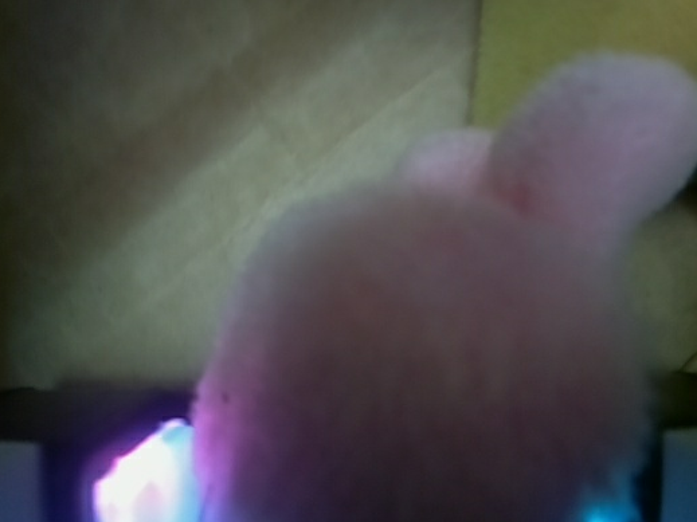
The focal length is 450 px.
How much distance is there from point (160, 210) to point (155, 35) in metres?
0.026

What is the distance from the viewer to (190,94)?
0.216 feet

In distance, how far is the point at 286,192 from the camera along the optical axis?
6.6cm

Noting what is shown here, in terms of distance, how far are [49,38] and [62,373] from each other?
0.160 feet

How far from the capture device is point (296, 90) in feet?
0.222

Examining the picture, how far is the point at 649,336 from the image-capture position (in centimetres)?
6.5

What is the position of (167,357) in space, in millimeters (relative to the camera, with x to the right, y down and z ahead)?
(-26, 14, 63)

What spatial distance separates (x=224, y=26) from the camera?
2.57 inches

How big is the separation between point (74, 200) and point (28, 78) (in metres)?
0.019

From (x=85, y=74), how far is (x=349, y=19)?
1.60 inches

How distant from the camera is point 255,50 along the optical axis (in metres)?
0.067

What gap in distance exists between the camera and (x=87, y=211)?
6.4 centimetres

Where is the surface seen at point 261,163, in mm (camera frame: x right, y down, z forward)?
(-13, -15, 66)

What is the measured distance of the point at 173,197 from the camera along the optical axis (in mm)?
66

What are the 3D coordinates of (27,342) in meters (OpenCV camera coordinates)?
(-0.048, 0.012, 0.062)

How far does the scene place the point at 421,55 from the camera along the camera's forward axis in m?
0.068
